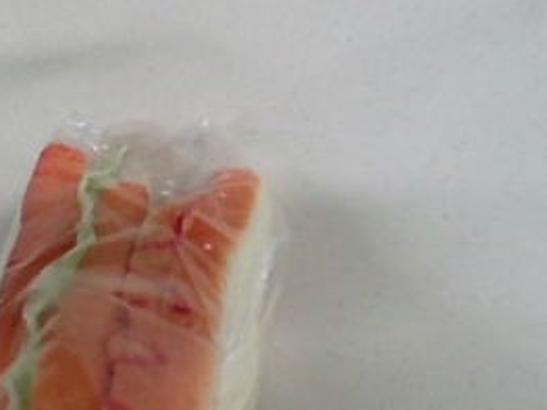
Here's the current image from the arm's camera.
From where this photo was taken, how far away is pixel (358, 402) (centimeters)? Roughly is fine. 21 centimeters
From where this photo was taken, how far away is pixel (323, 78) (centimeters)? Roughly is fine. 20 centimeters
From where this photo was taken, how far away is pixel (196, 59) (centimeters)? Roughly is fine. 20 centimeters
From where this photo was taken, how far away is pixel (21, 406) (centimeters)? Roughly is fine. 12 centimeters
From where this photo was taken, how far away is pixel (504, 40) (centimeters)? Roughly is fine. 19 centimeters
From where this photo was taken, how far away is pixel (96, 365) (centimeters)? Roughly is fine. 12 centimeters
